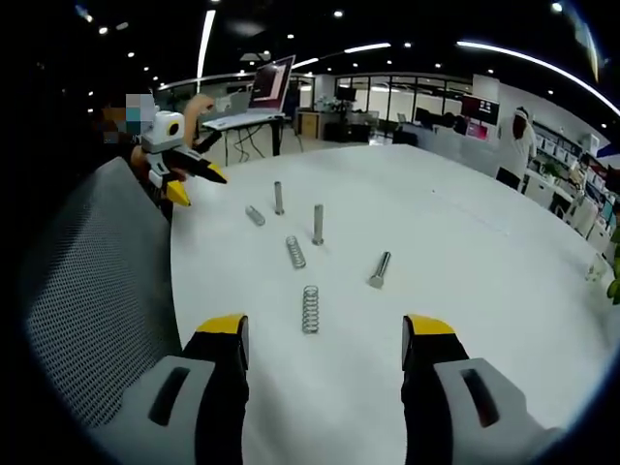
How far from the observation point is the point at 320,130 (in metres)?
4.628

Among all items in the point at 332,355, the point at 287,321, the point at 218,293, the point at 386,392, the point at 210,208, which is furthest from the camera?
the point at 210,208

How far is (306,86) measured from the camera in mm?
4952

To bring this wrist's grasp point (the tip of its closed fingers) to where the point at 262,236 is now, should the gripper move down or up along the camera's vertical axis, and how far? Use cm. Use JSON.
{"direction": "up", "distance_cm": 5.1}

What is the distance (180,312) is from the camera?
0.603ft

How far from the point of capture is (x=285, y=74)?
0.613 meters

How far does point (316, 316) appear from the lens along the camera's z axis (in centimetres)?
19.7

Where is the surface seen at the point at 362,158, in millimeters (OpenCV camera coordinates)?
(167, -266, 723)

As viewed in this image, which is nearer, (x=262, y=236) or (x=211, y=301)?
(x=211, y=301)

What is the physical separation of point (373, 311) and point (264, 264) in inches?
5.74

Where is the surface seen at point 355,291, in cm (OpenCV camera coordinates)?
(4.2, 7.0, 22.5)

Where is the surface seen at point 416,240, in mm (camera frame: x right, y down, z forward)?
(160, 18, 308)

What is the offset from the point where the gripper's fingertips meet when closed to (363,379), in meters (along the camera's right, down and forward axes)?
(0.035, 0.067, 0.014)

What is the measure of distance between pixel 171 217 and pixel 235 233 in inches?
7.48

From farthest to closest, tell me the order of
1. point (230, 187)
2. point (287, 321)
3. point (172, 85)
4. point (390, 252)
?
point (172, 85), point (230, 187), point (390, 252), point (287, 321)

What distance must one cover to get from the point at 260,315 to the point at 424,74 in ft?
19.216

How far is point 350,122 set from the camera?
458.2 centimetres

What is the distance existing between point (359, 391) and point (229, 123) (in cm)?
74.8

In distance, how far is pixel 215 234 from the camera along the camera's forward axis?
30.9cm

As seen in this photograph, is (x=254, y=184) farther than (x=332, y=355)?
Yes

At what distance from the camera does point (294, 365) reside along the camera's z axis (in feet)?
0.495

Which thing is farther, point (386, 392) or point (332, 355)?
point (332, 355)

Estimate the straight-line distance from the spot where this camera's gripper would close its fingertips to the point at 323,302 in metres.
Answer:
0.088

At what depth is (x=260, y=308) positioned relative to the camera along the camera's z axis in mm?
202

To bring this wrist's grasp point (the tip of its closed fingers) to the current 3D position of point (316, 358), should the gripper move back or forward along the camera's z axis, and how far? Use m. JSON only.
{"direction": "forward", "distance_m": 0.032}

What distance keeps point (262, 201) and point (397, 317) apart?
0.331 m

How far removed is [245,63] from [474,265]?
6.458 meters
